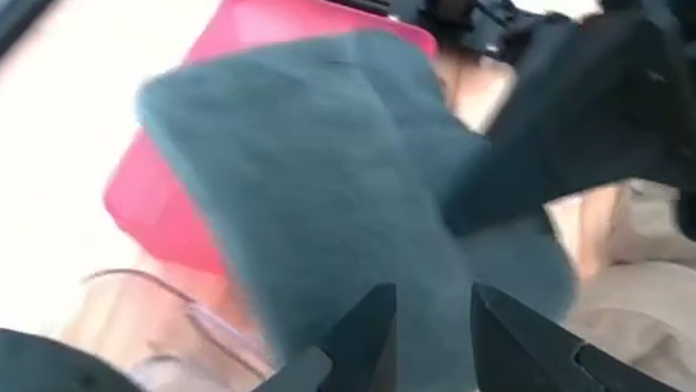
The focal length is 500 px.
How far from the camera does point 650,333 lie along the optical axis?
1.007 feet

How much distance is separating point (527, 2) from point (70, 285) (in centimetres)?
56.6

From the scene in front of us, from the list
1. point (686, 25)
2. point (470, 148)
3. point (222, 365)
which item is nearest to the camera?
point (686, 25)

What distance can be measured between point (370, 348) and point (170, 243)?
11.53 inches

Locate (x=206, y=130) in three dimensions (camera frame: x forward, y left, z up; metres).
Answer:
(0.134, 0.037, 0.017)

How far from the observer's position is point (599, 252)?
424 mm

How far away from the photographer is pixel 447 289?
0.145m

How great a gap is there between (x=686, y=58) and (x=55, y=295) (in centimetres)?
37.4

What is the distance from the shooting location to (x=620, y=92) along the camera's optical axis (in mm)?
137

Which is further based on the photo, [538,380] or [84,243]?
[84,243]

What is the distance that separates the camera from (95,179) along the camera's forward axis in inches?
15.63

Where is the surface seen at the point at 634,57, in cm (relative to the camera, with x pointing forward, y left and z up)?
(13.3, -8.0, 3.9)

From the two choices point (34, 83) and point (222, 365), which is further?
point (34, 83)

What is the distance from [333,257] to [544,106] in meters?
0.075

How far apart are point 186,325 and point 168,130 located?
0.808 feet

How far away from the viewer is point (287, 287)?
124 mm

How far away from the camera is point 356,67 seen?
164 mm

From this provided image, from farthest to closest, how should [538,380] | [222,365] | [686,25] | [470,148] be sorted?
[222,365]
[470,148]
[686,25]
[538,380]

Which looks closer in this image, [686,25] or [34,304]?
[686,25]

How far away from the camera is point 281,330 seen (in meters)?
0.119

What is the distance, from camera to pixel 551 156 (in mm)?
144

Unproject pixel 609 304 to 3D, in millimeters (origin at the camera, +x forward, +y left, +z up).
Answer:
(349, -196, -81)

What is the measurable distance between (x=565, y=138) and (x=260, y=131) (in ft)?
0.290
